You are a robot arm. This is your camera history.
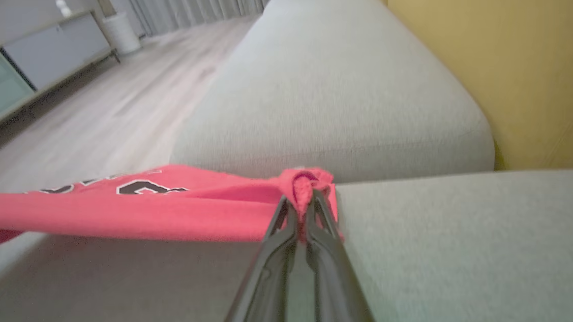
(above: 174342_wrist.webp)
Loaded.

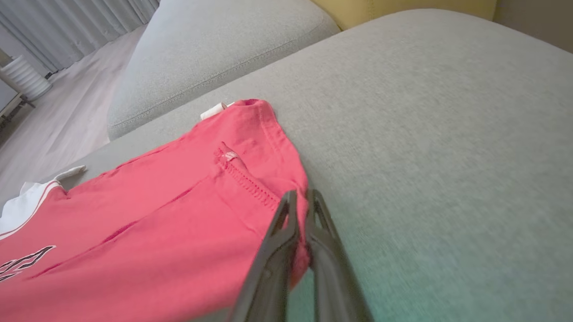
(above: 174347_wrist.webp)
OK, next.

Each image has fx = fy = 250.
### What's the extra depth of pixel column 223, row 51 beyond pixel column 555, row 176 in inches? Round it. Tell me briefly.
By about 16 inches.

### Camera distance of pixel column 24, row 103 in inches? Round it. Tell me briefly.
Roughly 102 inches.

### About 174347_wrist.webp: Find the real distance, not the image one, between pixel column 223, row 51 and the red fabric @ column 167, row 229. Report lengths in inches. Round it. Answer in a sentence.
They're about 18 inches apart.

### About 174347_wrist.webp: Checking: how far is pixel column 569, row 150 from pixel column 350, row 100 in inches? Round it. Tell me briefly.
Around 6 inches.

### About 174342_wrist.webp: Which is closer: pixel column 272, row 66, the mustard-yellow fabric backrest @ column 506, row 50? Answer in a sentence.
The closer one is the mustard-yellow fabric backrest @ column 506, row 50.

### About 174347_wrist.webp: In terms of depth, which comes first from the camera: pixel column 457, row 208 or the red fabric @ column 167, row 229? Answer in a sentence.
Pixel column 457, row 208 is nearer the lens.

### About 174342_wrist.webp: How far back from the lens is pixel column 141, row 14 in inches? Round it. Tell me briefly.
128 inches from the camera.

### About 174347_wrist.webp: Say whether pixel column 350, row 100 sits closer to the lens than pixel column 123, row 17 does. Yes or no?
yes

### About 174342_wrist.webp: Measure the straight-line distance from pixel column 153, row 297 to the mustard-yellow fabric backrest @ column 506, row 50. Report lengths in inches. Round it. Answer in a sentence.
They're about 21 inches apart.

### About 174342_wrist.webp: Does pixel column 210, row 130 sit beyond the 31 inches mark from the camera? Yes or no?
no

